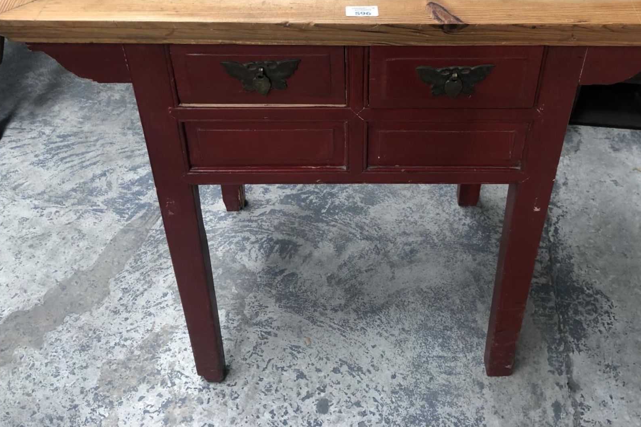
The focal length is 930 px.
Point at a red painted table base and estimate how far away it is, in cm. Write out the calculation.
Position in the image: (359, 169)
Edge pixels: (35, 49), (554, 169)
Apparent size = √((554 − 35)² + (169 − 49)²) = 533 px
Actual size ≈ 76.5 cm
Depth = focal length × actual size ÷ apparent size = 930 × 76.5 ÷ 533 = 133.5 cm
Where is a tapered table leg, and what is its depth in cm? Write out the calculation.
Position in the image: (178, 206)
Edge pixels: (143, 44), (215, 379)
Apparent size = √((215 − 143)² + (379 − 44)²) = 343 px
Actual size ≈ 50.6 cm
Depth = focal length × actual size ÷ apparent size = 930 × 50.6 ÷ 343 = 137.2 cm
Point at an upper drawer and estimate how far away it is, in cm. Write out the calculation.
Position in the image: (453, 76)
Edge pixels: (370, 78), (538, 75)
Apparent size = √((538 − 370)² + (78 − 75)²) = 168 px
Actual size ≈ 22.4 cm
Depth = focal length × actual size ÷ apparent size = 930 × 22.4 ÷ 168 = 124.0 cm
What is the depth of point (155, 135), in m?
1.281
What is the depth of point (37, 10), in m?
1.172
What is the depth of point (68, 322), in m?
1.683
